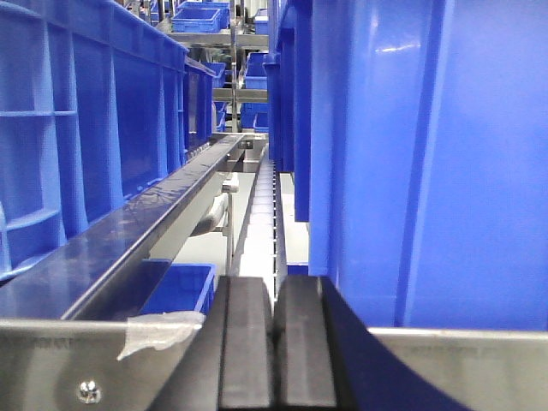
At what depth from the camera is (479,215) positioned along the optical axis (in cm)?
17.9

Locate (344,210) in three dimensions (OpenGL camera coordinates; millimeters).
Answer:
(31, -8, -184)

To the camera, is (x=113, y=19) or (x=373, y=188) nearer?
(x=373, y=188)

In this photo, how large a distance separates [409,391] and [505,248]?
0.473 ft

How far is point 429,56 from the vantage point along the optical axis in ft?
0.531

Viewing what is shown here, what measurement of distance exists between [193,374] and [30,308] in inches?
5.31

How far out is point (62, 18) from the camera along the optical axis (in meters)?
0.245

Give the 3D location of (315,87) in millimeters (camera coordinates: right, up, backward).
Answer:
(21, 52, -210)

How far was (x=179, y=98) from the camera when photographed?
0.526 m

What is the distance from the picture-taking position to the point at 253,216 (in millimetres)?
426

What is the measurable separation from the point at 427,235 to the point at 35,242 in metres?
0.198

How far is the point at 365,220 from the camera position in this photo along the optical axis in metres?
0.183

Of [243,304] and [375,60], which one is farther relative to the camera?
[375,60]

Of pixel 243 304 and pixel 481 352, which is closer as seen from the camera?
pixel 243 304

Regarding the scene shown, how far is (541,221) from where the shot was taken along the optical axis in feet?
0.573

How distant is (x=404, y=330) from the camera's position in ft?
0.576

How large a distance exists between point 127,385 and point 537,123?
189 millimetres

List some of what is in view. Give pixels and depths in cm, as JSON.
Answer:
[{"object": "large blue crate", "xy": [428, 154], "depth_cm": 17.1}]
